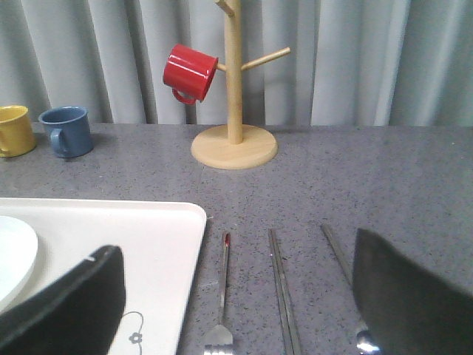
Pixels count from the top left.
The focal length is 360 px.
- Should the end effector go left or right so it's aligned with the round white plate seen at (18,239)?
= left
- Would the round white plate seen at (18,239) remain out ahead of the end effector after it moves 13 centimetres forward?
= Yes.
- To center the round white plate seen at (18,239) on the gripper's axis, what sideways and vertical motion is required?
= Left 25.5 centimetres and down 15.6 centimetres.
